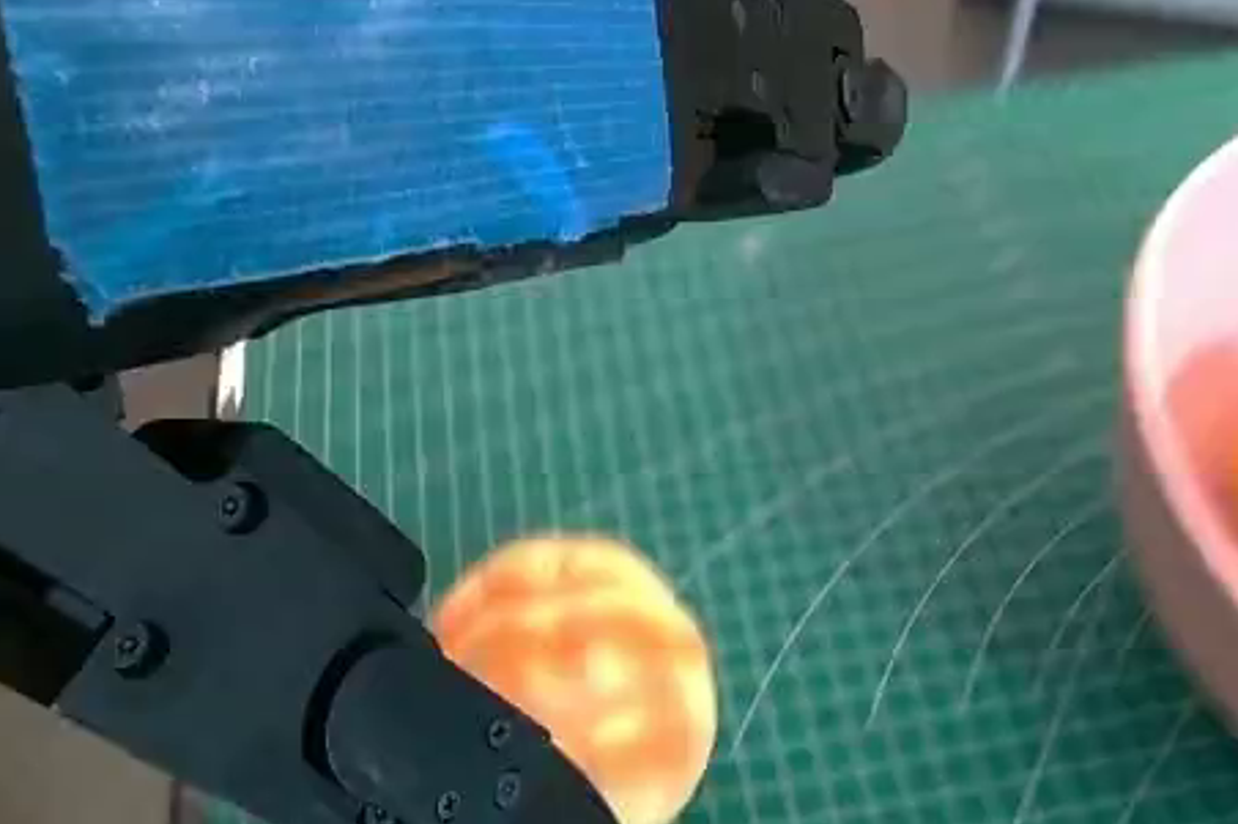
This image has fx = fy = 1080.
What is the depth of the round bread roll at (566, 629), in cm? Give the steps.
Real span: about 7.1 cm
Endpoints: (493, 551), (702, 772)
Apparent span = sqrt((702 - 493)^2 + (772 - 551)^2) = 304 px
Depth = focal length * real span / apparent span = 1080 * 7.1 / 304 = 25.2 cm
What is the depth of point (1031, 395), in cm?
32.9
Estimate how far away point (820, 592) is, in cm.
29.5
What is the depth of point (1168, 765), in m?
0.27
